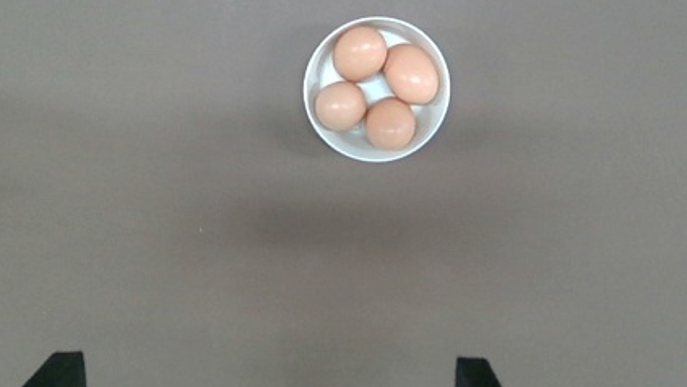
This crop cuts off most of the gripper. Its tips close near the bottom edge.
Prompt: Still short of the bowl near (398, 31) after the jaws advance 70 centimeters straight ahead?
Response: No

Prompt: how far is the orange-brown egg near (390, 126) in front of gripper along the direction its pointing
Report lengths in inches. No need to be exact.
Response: Approx. 14 inches

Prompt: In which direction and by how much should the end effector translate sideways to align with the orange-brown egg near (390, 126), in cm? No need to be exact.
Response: Right: 7 centimeters

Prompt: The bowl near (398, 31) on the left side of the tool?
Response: No

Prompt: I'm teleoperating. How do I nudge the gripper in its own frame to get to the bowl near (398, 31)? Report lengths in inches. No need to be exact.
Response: Right: 3 inches, up: 4 inches and forward: 15 inches

